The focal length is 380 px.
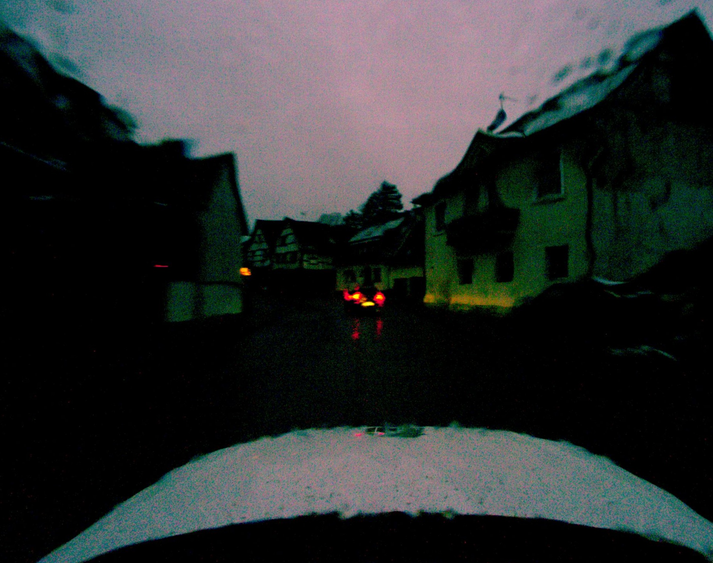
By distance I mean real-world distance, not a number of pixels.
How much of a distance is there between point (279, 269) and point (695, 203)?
40460mm

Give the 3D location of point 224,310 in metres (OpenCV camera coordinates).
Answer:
(-4.40, 0.97, 13.05)

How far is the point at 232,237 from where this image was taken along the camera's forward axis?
45.0ft

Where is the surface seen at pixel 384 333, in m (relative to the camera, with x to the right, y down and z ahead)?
(0.89, 1.60, 11.70)

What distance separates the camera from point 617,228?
11677 millimetres

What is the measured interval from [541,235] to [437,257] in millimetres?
8006

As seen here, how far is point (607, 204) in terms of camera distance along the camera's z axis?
1144cm

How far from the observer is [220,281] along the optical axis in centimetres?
1269

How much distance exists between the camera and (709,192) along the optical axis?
1253cm

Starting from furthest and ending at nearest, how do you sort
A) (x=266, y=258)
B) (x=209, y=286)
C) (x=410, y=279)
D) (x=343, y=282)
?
1. (x=266, y=258)
2. (x=343, y=282)
3. (x=410, y=279)
4. (x=209, y=286)

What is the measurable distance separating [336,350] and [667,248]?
12.0m

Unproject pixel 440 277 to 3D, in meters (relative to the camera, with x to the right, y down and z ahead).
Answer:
(4.76, -0.25, 21.14)

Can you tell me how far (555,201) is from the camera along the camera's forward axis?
13154 millimetres

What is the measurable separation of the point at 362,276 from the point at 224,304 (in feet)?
87.9

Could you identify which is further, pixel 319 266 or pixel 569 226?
pixel 319 266

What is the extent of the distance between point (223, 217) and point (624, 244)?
1319 centimetres

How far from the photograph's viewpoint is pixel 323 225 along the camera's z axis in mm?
49653

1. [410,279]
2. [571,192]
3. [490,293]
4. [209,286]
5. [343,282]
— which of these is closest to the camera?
[209,286]

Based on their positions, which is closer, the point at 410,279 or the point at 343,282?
the point at 410,279

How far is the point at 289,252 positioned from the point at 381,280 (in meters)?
14.3

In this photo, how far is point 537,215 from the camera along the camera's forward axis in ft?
45.8

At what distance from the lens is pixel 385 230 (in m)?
38.3
